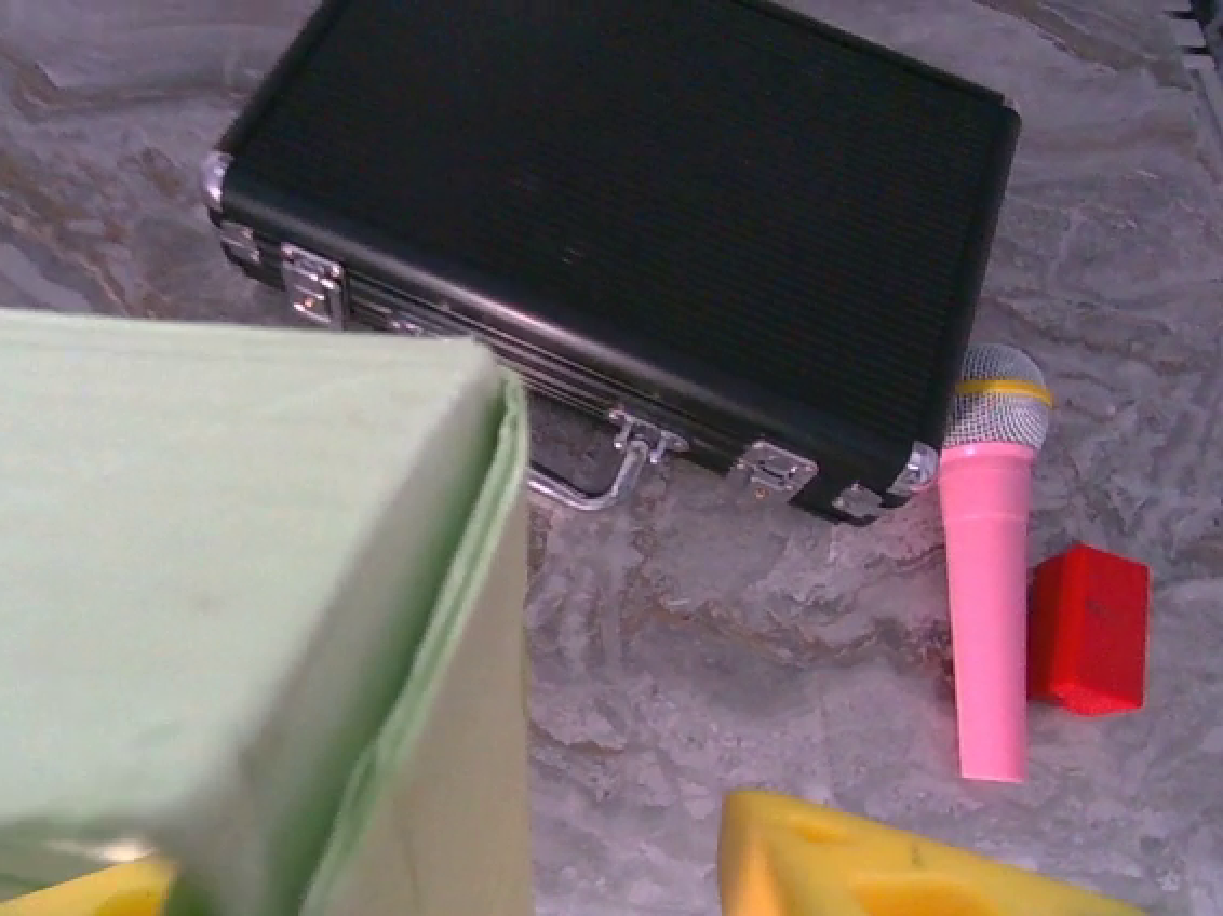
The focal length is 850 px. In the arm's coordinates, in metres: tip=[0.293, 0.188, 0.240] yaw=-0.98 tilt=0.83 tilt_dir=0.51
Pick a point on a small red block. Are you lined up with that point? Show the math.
Small red block: at (1090, 627)
Spot straight below the gripper: (493, 853)
Gap right in the picture: about 0.231 m
Gap up in the picture: about 0.076 m
Picture right, in the arm's axes = (cos(yaw), sin(yaw)) = (cos(-0.98), sin(-0.98)) = (0.557, -0.830)
Picture up, in the arm's axes = (-sin(yaw), cos(yaw)) = (0.830, 0.557)
Move = gap right * picture right + gap up * picture up = 0.231 * (0.557, -0.830) + 0.076 * (0.830, 0.557) = (0.192, -0.149) m
New position = tip + move = (0.293, 0.188) + (0.192, -0.149) = (0.485, 0.039) m
Length of the move = sqrt(0.192^2 + (-0.149)^2) = 0.243 m
Lined up (within 0.02 m)? 0.243 >= 0.02, so no
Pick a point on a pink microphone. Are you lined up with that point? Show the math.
Pink microphone: at (986, 627)
Spot straight below the gripper: (493, 853)
Gap right in the picture: about 0.192 m
Gap up in the picture: about 0.077 m
Picture right, in the arm's axes = (cos(yaw), sin(yaw)) = (cos(-0.98), sin(-0.98)) = (0.557, -0.830)
Picture up, in the arm's axes = (-sin(yaw), cos(yaw)) = (0.830, 0.557)
Move = gap right * picture right + gap up * picture up = 0.192 * (0.557, -0.830) + 0.077 * (0.830, 0.557) = (0.171, -0.116) m
New position = tip + move = (0.293, 0.188) + (0.171, -0.116) = (0.464, 0.072) m
Length of the move = sqrt(0.171^2 + (-0.116)^2) = 0.207 m
Lined up (within 0.02 m)? 0.207 >= 0.02, so no
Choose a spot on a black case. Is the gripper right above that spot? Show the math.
Black case: at (619, 238)
Spot straight below the gripper: (493, 853)
Gap right in the picture: about 0.046 m
Gap up in the picture: about 0.215 m
Picture right, in the arm's axes = (cos(yaw), sin(yaw)) = (cos(-0.98), sin(-0.98)) = (0.557, -0.830)
Picture up, in the arm's axes = (-sin(yaw), cos(yaw)) = (0.830, 0.557)
Move = gap right * picture right + gap up * picture up = 0.046 * (0.557, -0.830) + 0.215 * (0.830, 0.557) = (0.204, 0.082) m
New position = tip + move = (0.293, 0.188) + (0.204, 0.082) = (0.497, 0.270) m
Length of the move = sqrt(0.204^2 + 0.082^2) = 0.220 m
Lined up (within 0.02 m)? 0.220 >= 0.02, so no
